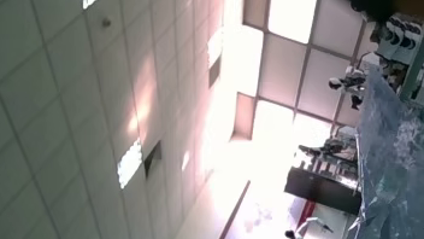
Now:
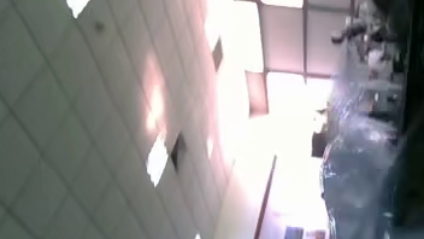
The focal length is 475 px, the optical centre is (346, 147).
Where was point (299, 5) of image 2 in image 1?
[304, 42]
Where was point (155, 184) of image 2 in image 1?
[122, 186]
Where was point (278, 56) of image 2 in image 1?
[273, 86]
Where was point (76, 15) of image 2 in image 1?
[86, 6]
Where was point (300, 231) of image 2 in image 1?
out of view
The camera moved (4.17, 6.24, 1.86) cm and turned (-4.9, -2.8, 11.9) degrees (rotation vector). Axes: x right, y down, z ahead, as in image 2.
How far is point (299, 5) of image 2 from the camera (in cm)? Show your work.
Same point in image 1: (304, 42)
Lens distortion: small
Without the rotation = (304, 42) rotated by (4.9, 2.8, -11.9) degrees = (301, 8)
Shift in y = 8 - 5 = 3 px, too small to triangulate
Depth ≈ 786.4 cm
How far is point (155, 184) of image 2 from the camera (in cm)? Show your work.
Same point in image 1: (122, 186)
Lens distortion: small
Without the rotation = (122, 186) rotated by (4.9, 2.8, -11.9) degrees = (159, 187)
Shift in x = 159 - 155 = 4 px, too small to triangulate
Depth ≈ 614.5 cm
